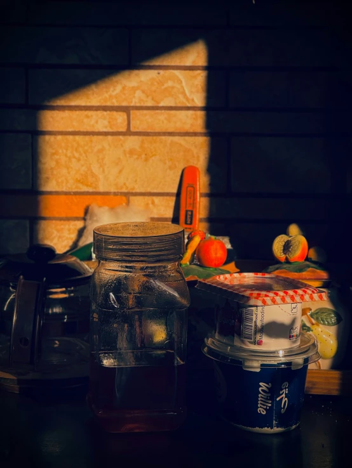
[request] What distance is the beige brick @ (x=125, y=87) from the camera at, in m? No need to be exact. Format: JSON
[reply] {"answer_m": 1.01}
[request] The blue yogurt cup @ (x=260, y=383) or the spot at (x=194, y=80), farther from camera? Format: JSON
[reply] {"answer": "spot at (x=194, y=80)"}
[request] From the beige brick @ (x=125, y=87), how far is the glass jar @ (x=138, y=327), in m? No need to be exact. Format: JSON
[reply] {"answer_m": 0.37}
[request] What distance separates the cap of jar @ (x=139, y=241) from the yogurt cup @ (x=258, y=309), in m? No need to be exact. Format: JSON
[reply] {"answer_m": 0.11}
[request] Say the depth of the cap of jar @ (x=139, y=241). Give it in m. No need to be exact. Format: JSON
[reply] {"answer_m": 0.72}
